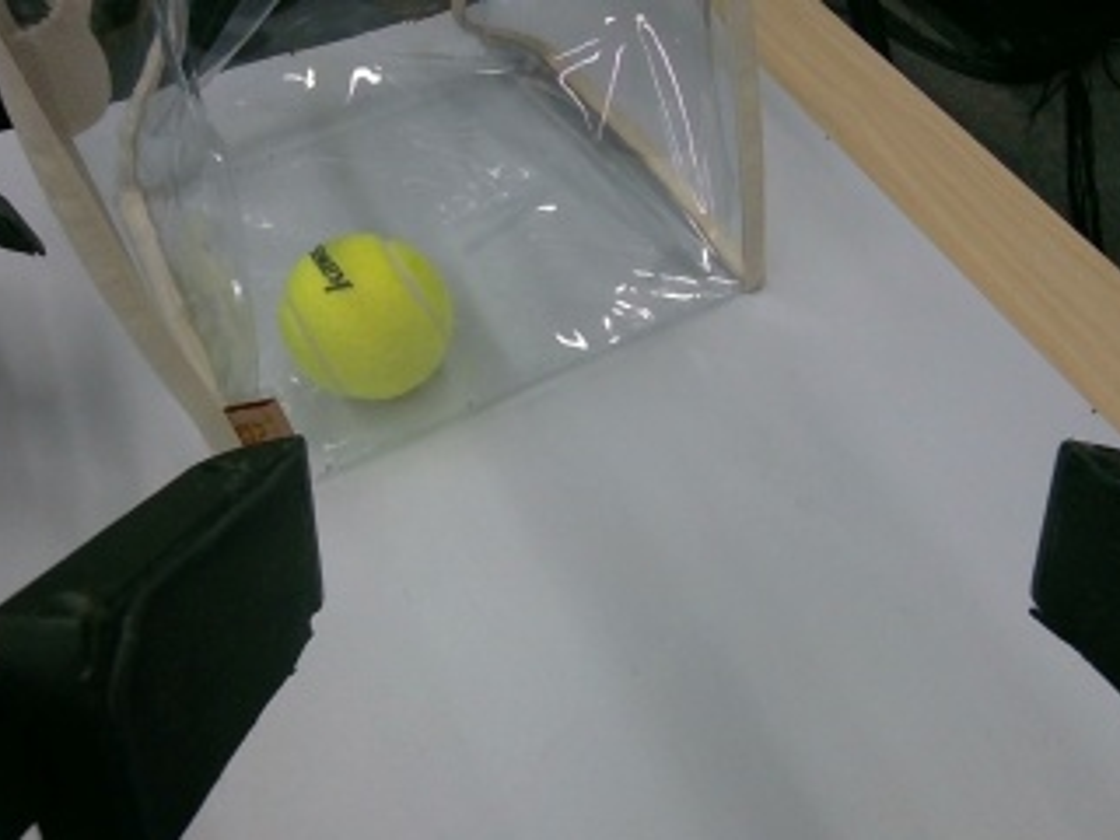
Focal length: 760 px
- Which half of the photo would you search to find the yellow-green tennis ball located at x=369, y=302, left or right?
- left
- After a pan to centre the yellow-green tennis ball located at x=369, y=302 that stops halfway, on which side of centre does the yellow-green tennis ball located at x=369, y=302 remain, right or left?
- left
